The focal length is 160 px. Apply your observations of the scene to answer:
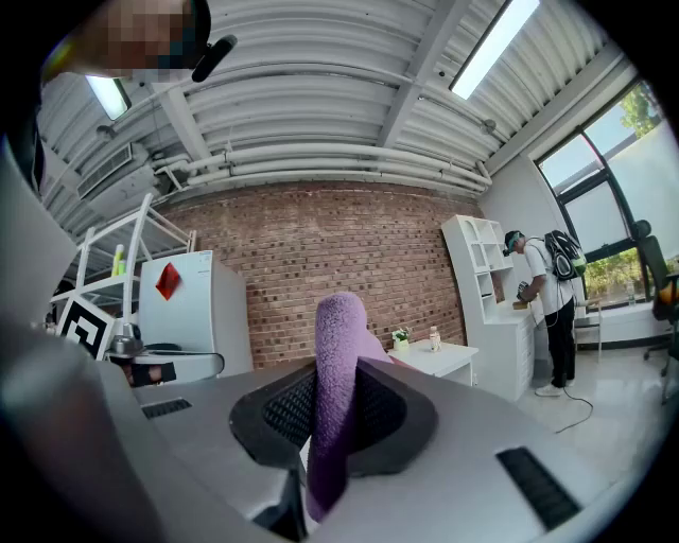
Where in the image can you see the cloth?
(336,393)

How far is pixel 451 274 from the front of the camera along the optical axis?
1644 millimetres

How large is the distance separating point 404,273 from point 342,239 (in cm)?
70.2

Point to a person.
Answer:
[549, 308]

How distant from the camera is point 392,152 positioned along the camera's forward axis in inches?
51.01

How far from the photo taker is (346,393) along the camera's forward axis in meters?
0.08

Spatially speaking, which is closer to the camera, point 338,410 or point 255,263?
point 338,410

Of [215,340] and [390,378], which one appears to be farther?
[215,340]

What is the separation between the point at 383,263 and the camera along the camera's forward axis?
150.4 centimetres

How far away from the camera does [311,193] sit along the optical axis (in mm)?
1541

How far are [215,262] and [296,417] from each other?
931 millimetres

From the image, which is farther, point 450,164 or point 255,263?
point 450,164

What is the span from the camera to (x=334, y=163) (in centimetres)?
136.4

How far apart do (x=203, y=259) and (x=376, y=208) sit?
160.2 centimetres

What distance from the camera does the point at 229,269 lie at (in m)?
0.91

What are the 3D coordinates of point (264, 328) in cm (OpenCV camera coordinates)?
(-60.1, 41.6, 119.4)

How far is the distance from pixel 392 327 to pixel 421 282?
0.56 metres

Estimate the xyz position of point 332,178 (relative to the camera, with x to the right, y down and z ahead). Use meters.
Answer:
(-0.072, -1.096, 1.620)

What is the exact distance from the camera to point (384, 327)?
4.493ft
